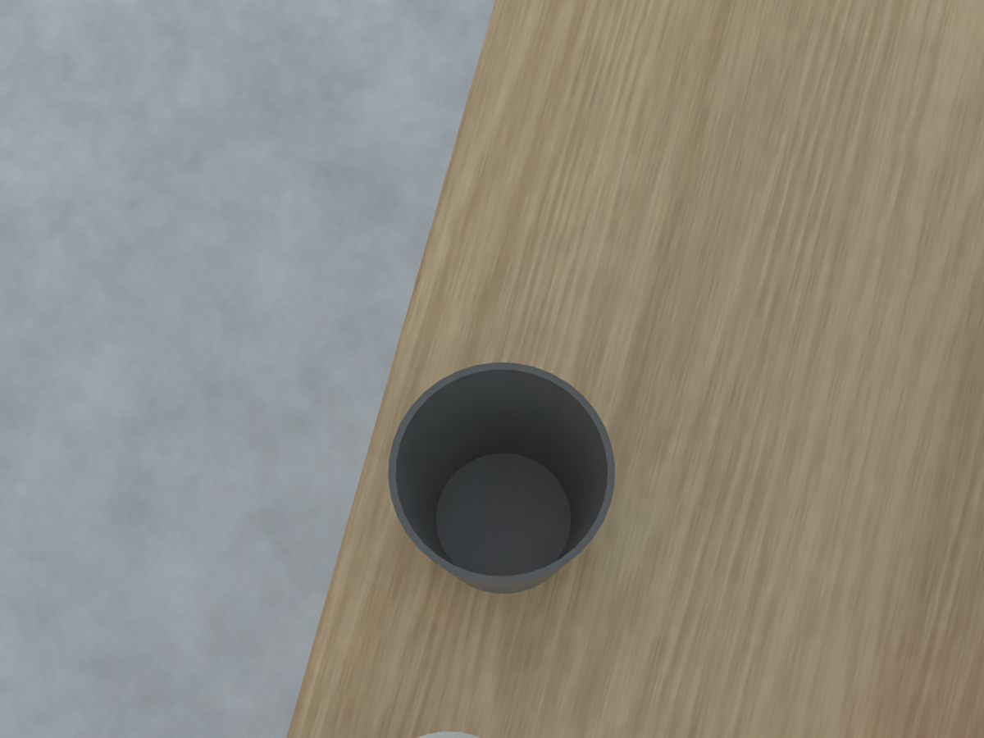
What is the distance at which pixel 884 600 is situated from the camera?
1.347m

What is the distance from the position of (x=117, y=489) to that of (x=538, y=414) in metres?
0.870

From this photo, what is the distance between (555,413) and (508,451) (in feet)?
0.205

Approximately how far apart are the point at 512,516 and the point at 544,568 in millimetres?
100

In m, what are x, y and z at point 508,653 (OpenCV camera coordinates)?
(0.007, 0.121, 1.343)

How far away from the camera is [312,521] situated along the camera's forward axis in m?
2.129

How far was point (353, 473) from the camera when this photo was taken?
2.137 m

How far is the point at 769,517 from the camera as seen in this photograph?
1357 millimetres

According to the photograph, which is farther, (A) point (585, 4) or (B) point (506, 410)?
(A) point (585, 4)

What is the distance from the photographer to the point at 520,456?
1361 millimetres

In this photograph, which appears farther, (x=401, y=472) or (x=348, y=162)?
(x=348, y=162)

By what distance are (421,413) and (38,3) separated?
3.377ft

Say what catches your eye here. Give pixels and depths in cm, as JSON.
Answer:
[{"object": "cup", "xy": [501, 475], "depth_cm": 135.9}]

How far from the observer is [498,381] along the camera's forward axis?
1289 millimetres

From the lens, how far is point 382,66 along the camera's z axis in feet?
7.257

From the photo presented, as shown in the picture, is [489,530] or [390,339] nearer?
[489,530]

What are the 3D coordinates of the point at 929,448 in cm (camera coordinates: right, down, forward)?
(19.0, 3.5, 136.4)

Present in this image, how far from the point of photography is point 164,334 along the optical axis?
7.099 feet
